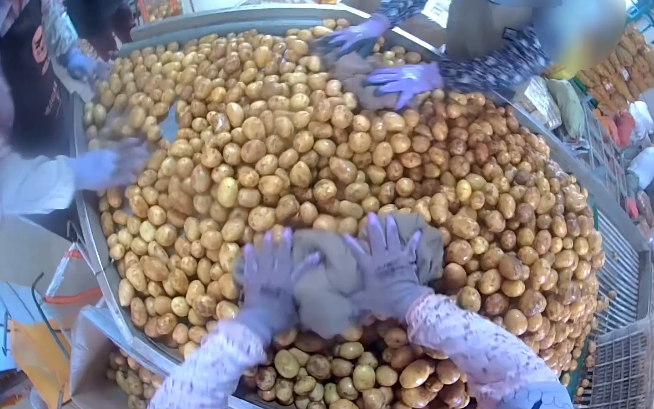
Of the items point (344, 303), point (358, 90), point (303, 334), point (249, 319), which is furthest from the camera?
point (358, 90)

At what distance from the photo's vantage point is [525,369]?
218 mm

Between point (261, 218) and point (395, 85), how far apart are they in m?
0.385

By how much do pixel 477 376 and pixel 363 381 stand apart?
197 millimetres

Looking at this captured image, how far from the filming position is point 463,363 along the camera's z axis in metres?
0.289

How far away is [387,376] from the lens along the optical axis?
1.306ft

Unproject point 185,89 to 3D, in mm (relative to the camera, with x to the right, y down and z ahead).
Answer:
(-339, -267, 557)

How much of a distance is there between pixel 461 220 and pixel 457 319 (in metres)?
0.189

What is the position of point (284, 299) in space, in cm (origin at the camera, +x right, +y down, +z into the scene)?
(-6.6, 14.0, 39.8)

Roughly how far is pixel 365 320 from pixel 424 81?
502 millimetres

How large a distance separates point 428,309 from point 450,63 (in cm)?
50.1

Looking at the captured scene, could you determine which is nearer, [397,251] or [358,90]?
[397,251]

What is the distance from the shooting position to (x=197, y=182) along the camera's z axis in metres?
0.484

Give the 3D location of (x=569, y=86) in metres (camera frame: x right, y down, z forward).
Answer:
(2.194, -1.149, 1.677)

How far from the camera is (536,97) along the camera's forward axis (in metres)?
1.280

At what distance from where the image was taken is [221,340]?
326mm

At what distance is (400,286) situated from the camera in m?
0.408

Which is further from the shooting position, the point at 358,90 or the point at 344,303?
the point at 358,90

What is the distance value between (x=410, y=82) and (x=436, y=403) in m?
0.655

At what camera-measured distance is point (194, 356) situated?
29.7 centimetres

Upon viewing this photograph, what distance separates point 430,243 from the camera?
43.4cm

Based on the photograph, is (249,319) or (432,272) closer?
(249,319)

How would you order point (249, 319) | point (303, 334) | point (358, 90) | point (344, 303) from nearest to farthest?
point (249, 319)
point (344, 303)
point (303, 334)
point (358, 90)
